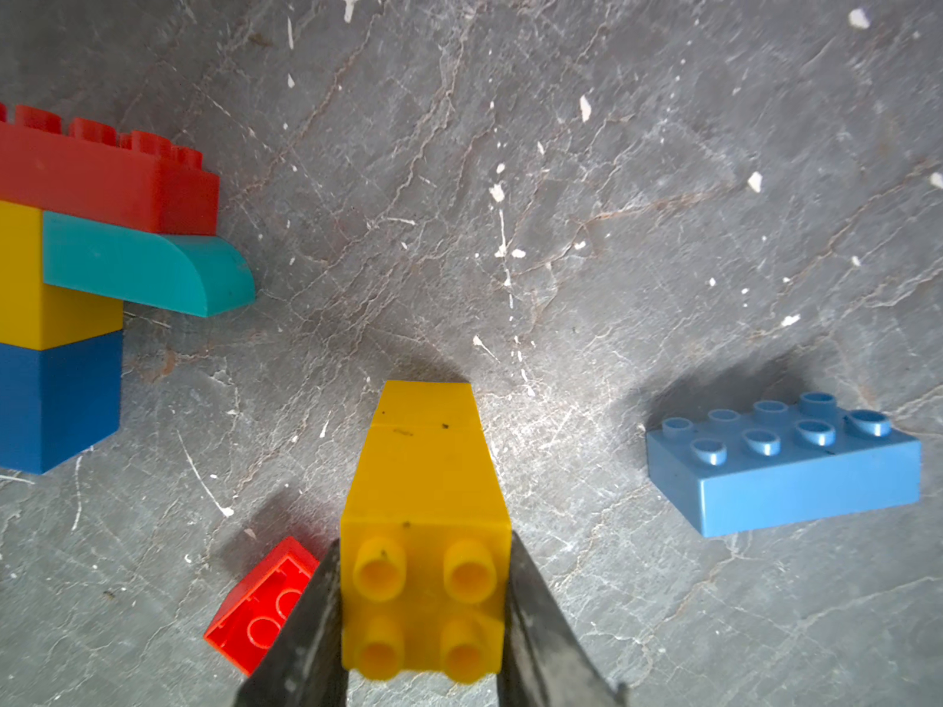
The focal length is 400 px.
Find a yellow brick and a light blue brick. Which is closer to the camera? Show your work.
Yellow brick: at (427, 524), depth ≈ 6.9 cm
Light blue brick: at (780, 465), depth ≈ 11.6 cm
Comparison: 6.9 < 11.6
Closer to the camera: yellow brick
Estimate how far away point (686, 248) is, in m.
0.14
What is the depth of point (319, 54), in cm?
12.6
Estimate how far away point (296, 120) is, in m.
0.13
